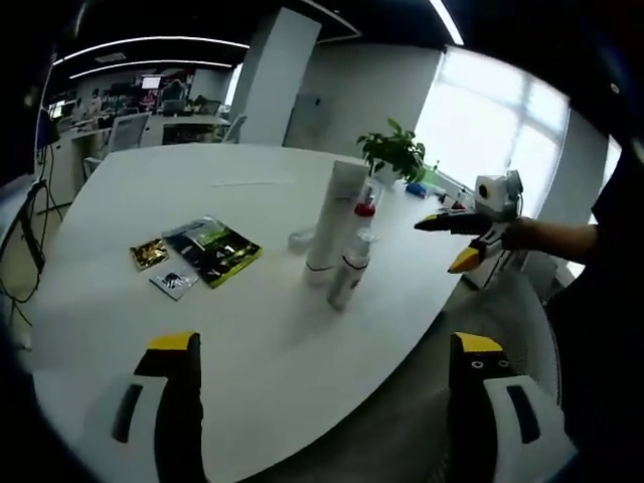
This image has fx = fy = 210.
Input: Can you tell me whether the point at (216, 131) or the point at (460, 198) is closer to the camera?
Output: the point at (460, 198)
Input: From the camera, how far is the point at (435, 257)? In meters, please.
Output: 0.54 meters
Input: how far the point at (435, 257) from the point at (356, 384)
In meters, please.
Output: 0.45 meters
